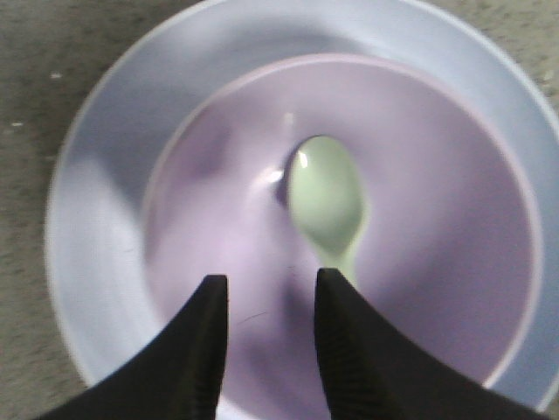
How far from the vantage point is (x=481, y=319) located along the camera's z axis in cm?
15.5

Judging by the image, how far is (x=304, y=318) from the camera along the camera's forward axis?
0.192 meters

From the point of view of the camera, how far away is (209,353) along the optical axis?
0.284ft

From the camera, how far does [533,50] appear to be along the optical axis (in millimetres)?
201

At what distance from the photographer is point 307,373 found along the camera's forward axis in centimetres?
17.8

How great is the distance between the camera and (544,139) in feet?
0.593

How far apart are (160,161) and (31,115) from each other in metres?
0.094

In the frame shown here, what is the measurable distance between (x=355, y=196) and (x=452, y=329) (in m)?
0.064

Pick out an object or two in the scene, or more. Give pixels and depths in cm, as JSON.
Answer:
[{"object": "spoon", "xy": [327, 197], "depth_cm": 19.0}]

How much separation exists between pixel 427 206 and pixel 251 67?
0.095 m

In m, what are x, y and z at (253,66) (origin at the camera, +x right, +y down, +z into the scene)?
(-0.006, -0.054, 0.187)

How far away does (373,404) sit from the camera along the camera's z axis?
6.6 centimetres

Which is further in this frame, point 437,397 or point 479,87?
point 479,87

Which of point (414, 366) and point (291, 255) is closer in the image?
point (414, 366)

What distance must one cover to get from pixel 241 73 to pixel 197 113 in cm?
4.7

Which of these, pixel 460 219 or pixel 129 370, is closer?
pixel 129 370

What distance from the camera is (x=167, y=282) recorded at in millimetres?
166

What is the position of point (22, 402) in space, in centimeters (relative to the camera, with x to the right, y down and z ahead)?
(-12.1, 10.3, 21.4)
